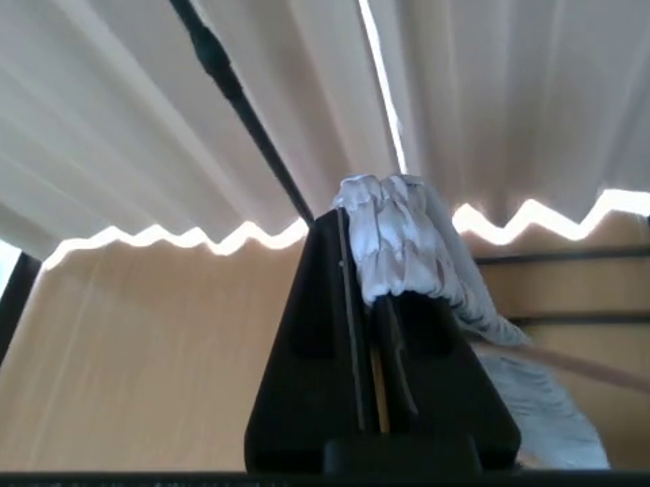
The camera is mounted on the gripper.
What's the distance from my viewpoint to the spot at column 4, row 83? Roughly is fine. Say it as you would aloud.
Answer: Eighty-six centimetres.
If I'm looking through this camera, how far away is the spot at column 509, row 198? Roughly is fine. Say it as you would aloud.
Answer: One hundred five centimetres.
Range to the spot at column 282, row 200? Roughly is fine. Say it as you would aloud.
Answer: One hundred twenty centimetres.
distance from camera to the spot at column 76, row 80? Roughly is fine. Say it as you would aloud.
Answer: Eighty-three centimetres.
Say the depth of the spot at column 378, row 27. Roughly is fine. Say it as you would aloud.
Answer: Sixty-six centimetres.
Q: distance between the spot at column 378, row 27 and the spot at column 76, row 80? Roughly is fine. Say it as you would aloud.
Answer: Fifty-eight centimetres.
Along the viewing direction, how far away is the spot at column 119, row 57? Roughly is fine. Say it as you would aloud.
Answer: Seventy-six centimetres.
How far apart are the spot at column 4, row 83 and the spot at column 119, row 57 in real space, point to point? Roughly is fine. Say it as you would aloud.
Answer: Twenty-nine centimetres.
